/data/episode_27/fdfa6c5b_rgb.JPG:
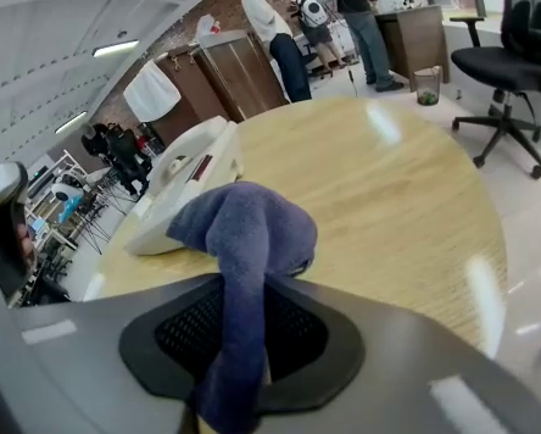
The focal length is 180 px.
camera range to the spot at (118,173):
213.8 centimeters
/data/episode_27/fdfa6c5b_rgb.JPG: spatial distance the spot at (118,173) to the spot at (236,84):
240.3 centimeters
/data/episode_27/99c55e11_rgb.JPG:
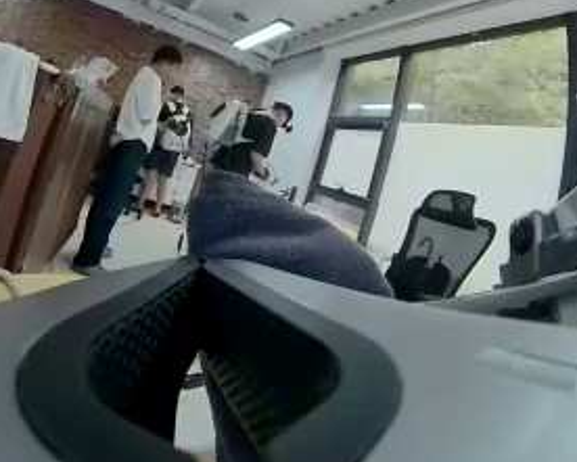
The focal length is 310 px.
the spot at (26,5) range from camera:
226.2 centimeters
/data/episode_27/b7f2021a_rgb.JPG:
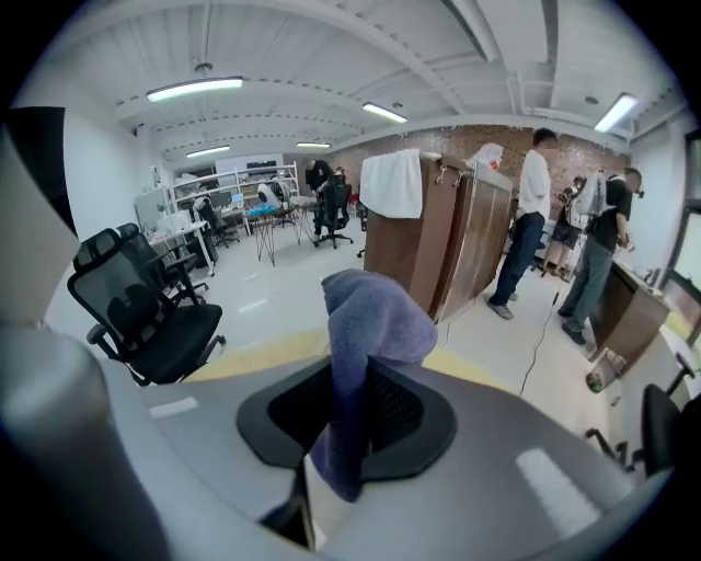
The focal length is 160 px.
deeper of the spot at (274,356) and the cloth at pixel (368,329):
the spot at (274,356)
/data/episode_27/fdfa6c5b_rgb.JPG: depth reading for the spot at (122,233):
33.1 centimeters
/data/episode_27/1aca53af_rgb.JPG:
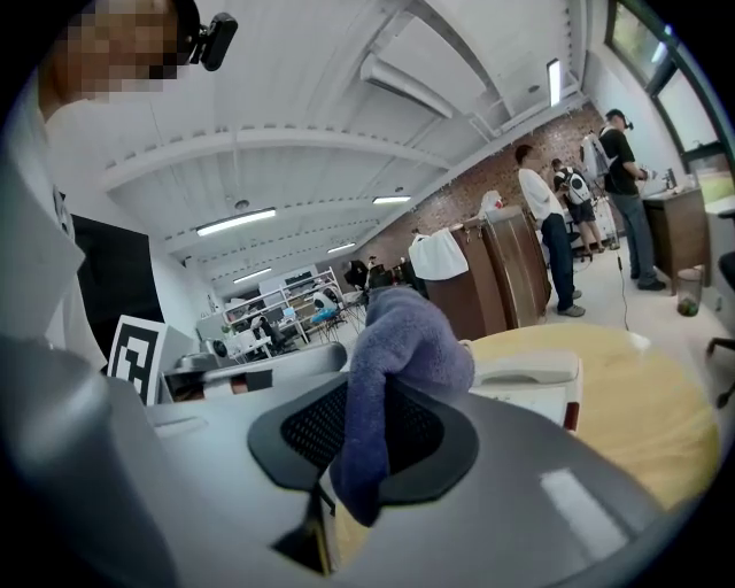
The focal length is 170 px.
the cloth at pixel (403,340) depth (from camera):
9.7 centimeters
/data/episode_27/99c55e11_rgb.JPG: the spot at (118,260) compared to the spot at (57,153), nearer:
the spot at (57,153)
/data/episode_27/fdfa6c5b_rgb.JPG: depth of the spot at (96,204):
321.9 centimeters
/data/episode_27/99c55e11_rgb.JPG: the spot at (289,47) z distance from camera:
390.9 centimeters
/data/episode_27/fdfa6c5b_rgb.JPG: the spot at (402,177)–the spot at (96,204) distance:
517.6 centimeters
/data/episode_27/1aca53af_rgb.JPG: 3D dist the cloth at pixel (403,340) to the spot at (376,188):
417.1 centimeters
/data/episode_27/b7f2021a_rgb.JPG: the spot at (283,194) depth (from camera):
213.7 centimeters
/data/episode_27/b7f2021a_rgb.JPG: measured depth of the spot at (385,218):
70.4 centimeters
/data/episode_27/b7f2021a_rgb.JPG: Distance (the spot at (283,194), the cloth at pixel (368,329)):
256.1 centimeters
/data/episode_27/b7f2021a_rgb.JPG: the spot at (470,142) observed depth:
238.1 centimeters
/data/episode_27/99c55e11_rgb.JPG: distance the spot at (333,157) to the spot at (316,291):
373.6 centimeters
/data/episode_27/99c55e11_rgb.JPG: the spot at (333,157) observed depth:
370.2 centimeters
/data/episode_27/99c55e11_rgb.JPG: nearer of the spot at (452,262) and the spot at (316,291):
the spot at (316,291)
